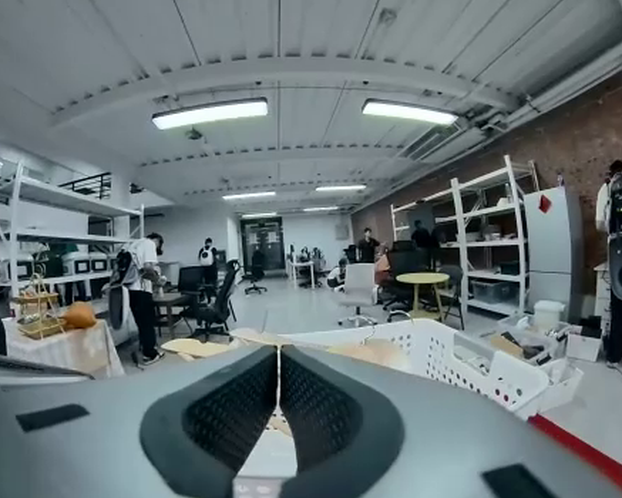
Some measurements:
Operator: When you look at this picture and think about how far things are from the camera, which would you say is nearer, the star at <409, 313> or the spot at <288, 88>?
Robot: Not in view.
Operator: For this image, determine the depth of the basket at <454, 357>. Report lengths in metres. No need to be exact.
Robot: ~0.3 m.
